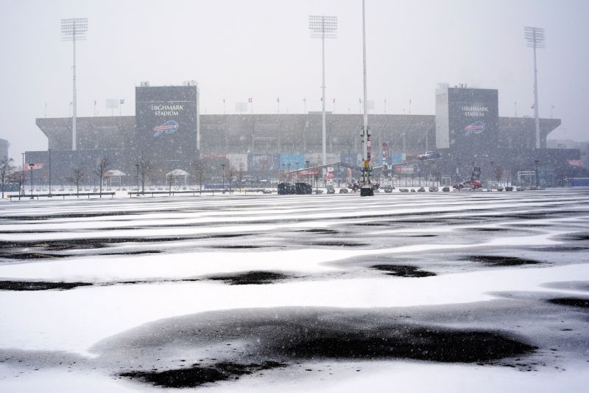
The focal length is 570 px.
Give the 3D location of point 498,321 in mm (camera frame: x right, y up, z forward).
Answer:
(2194, -1349, 6148)

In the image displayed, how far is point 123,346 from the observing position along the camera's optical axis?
5.37 meters

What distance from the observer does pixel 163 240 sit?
15211 millimetres

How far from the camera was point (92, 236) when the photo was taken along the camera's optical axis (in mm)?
16594

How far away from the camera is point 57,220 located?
24406 millimetres

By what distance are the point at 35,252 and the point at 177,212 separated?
53.6ft

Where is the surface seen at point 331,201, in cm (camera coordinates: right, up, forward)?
(274, -38, 4206)

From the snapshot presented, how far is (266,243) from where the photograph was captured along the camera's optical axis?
14.1m

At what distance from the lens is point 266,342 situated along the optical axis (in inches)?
214

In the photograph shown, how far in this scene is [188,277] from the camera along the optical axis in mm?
9250

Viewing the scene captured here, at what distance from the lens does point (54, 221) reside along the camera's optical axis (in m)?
23.4

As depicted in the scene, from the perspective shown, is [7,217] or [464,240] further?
[7,217]

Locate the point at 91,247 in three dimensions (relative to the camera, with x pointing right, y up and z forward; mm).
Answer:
(-4866, -1219, 13688)

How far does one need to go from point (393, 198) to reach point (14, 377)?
1743 inches

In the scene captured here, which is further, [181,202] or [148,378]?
[181,202]

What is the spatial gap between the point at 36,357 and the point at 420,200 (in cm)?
3914

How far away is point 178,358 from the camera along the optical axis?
16.3ft

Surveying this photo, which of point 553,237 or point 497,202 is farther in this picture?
point 497,202

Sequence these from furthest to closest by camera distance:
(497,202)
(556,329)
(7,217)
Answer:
1. (497,202)
2. (7,217)
3. (556,329)

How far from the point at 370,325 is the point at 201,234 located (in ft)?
37.6

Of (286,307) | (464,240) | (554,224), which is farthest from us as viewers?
(554,224)

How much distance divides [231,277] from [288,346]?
4.02 m

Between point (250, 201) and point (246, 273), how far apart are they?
34991 mm
